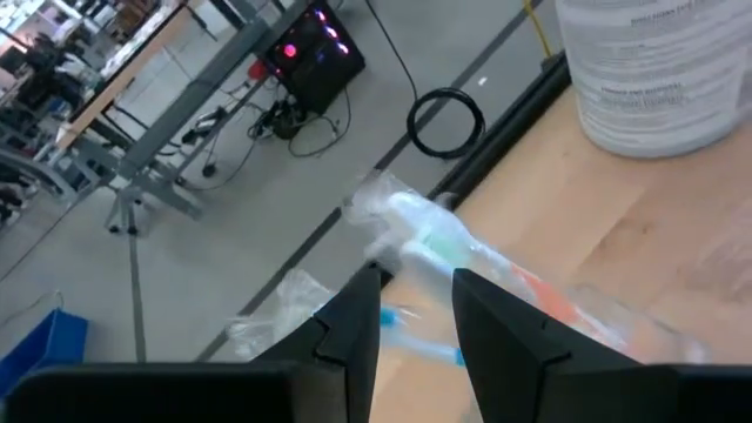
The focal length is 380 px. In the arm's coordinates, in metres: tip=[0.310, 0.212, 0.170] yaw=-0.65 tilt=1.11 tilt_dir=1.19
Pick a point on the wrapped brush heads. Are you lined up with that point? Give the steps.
Wrapped brush heads: at (410, 229)
Going straight down, the gripper lands at: (537, 409)
Offset right in the picture ~ -0.001 m
Offset up in the picture ~ 0.022 m
Picture right, in the arm's axes = (cos(yaw), sin(yaw)) = (cos(-0.65), sin(-0.65)) = (0.796, -0.605)
Picture up, in the arm's axes = (-sin(yaw), cos(yaw)) = (0.605, 0.796)
Move = offset right * picture right + offset up * picture up = -0.001 * (0.796, -0.605) + 0.022 * (0.605, 0.796) = (0.013, 0.018) m
Target = tip + move = (0.310, 0.212) + (0.013, 0.018) = (0.323, 0.230) m
Length of the move = sqrt(0.013**2 + 0.018**2) = 0.022 m
Lined up (within 0.02 m)? 0.022 >= 0.02, so no
